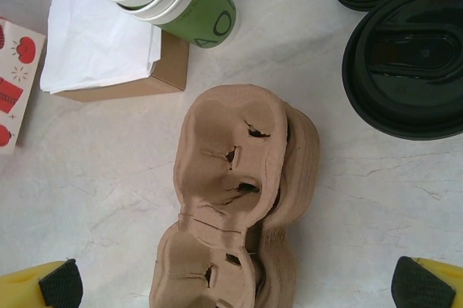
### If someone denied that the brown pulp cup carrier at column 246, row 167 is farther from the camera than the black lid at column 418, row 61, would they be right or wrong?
Wrong.

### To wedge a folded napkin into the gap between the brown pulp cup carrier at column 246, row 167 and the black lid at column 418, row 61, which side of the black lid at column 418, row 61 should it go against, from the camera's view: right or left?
Left.

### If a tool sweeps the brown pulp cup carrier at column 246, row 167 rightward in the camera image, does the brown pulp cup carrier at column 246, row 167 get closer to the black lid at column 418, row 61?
Yes.

